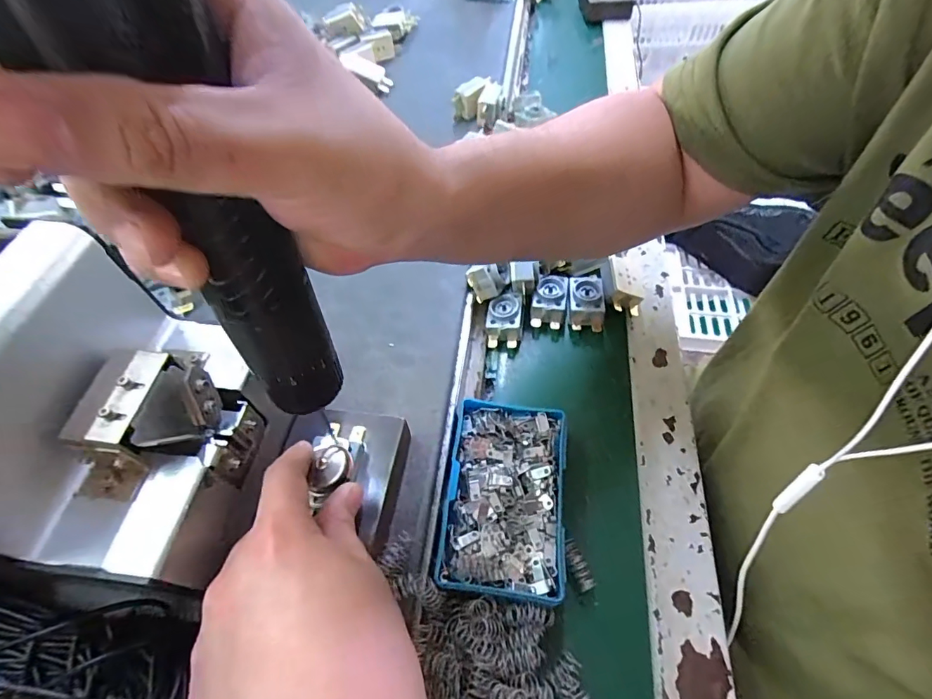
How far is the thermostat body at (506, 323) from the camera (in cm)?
36.9
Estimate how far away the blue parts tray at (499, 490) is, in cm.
29.3
